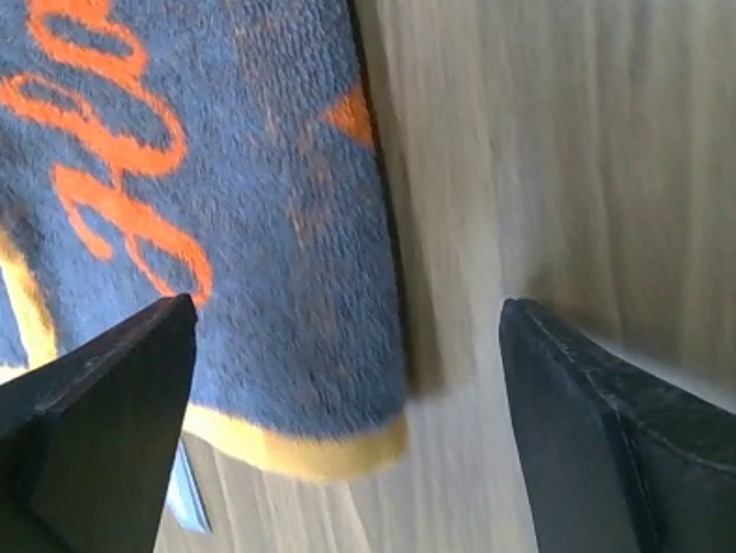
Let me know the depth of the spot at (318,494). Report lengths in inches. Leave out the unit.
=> 8.2
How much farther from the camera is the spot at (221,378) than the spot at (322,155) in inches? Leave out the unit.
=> 1.1
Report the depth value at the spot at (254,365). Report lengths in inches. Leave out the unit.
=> 6.9
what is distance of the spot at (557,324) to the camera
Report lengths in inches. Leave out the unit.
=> 4.9
